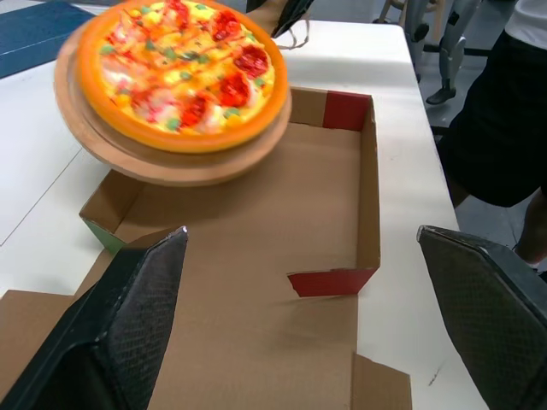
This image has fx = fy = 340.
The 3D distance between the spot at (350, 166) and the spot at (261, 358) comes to 20.8 cm.
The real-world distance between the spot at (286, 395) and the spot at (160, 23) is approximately 29.9 cm.
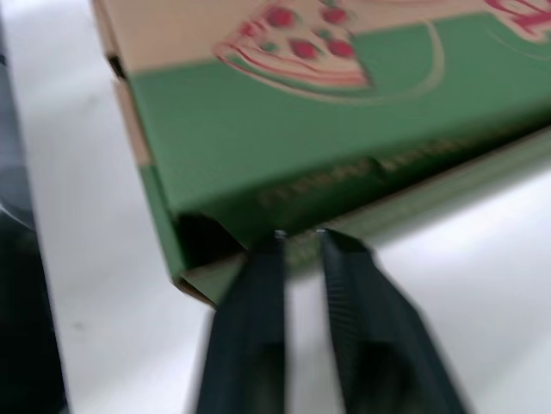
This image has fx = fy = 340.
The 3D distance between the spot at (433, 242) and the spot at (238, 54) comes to 10.8 cm.
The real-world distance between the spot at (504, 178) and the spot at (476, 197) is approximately 1.4 cm.
